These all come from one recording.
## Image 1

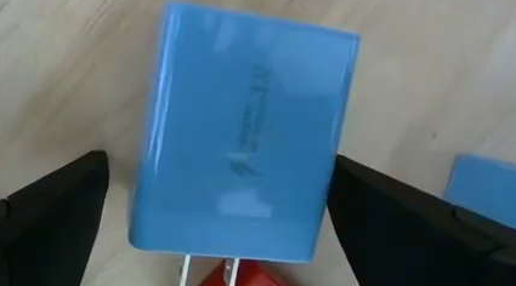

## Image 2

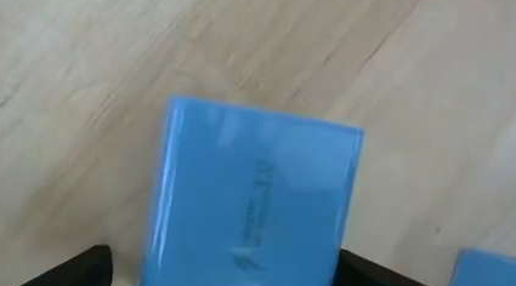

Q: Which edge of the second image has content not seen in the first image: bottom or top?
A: top
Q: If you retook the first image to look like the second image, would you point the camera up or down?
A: up
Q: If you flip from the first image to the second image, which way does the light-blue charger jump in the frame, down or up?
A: down
